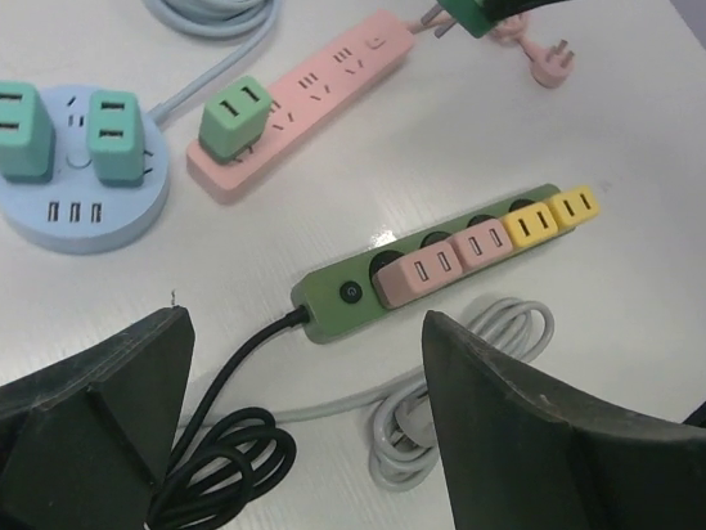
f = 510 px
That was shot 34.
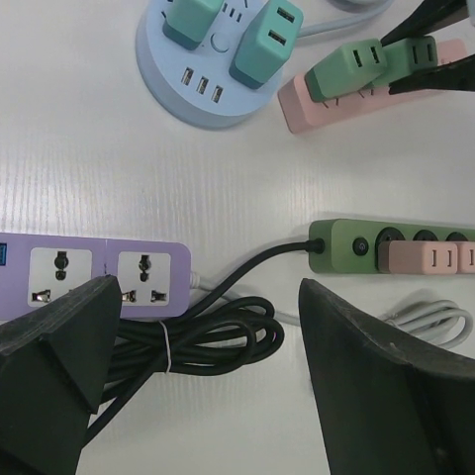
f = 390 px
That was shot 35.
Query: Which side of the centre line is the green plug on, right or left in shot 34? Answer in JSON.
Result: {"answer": "left"}
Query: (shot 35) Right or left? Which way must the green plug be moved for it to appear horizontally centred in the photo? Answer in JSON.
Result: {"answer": "left"}
